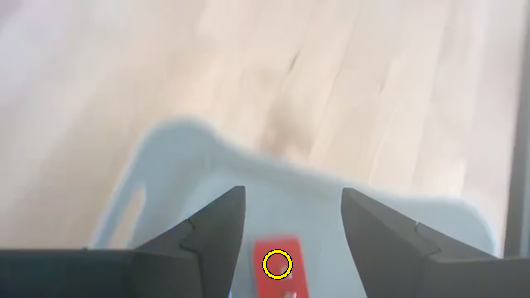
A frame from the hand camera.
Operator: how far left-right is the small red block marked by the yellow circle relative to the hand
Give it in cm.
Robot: left 0.4 cm
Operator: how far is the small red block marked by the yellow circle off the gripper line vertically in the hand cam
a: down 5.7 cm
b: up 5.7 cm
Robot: a
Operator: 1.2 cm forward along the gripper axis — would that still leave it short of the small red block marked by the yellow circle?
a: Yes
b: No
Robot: a
